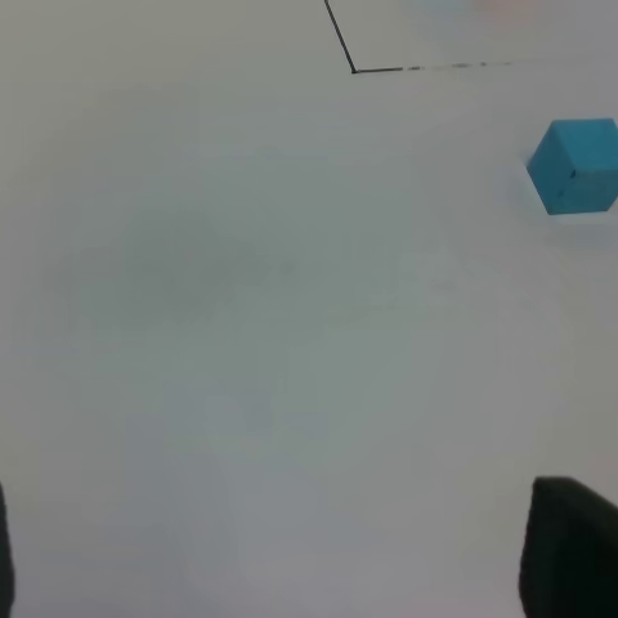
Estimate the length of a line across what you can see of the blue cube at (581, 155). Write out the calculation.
Real size: about 5.0 cm
Edges: (580, 119), (584, 212)
Apparent size = sqrt((584 - 580)^2 + (212 - 119)^2) = 93 px
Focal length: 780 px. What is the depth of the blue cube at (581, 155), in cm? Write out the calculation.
Distance = focal length * real size / apparent size = 780 * 5.0 / 93 = 41.9 cm
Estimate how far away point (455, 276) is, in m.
0.401
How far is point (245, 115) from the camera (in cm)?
45.9
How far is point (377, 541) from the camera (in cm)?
31.7
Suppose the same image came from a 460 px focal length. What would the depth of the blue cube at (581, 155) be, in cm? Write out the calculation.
Distance = focal length * real size / apparent size = 460 * 5.0 / 93 = 24.7 cm
